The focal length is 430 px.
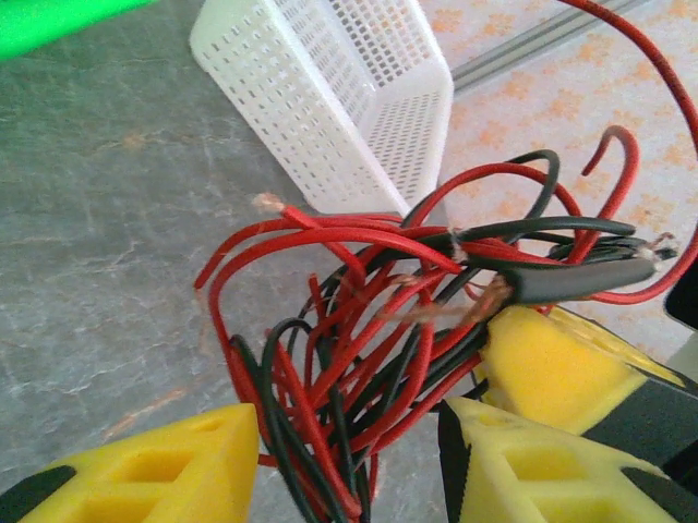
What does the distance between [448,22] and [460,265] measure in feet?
2.345

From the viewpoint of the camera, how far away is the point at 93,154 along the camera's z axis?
10.27 inches

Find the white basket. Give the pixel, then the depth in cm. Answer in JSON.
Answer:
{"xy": [350, 98], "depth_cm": 54.5}

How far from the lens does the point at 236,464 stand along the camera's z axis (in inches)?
3.07

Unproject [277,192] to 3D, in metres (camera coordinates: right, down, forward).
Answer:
(-0.061, -0.064, 0.393)

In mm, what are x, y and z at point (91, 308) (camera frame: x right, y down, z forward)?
(-141, 26, 237)

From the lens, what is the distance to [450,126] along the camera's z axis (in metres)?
0.831

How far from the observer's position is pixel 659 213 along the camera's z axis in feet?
2.033

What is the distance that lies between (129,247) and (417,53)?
0.470 metres

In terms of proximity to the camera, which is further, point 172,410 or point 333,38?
point 333,38

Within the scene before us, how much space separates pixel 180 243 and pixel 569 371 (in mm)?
254

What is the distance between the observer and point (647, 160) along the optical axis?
2.083 feet

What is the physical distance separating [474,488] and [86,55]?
32.6cm

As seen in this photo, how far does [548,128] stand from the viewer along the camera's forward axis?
0.725 m

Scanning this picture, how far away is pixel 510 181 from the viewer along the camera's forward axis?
0.753 m

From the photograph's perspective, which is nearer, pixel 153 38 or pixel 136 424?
pixel 136 424

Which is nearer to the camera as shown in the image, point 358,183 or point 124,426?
point 124,426

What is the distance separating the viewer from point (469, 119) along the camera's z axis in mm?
812
